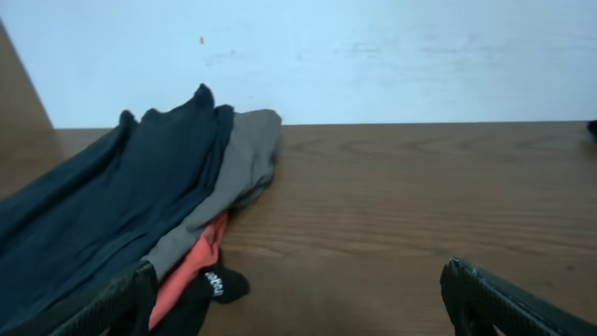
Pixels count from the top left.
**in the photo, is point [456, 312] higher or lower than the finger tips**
Lower

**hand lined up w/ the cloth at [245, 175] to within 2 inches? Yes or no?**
No

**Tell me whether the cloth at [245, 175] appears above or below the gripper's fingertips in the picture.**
Above

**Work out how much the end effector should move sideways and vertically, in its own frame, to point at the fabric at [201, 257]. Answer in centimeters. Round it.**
9 centimeters to the left, then 12 centimeters down

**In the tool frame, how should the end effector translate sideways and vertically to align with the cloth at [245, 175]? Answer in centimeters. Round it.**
7 centimeters to the left, then 10 centimeters down

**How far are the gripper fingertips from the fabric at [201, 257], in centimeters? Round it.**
Around 21 centimeters

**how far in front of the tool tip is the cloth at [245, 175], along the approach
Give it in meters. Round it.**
Around 0.27 meters

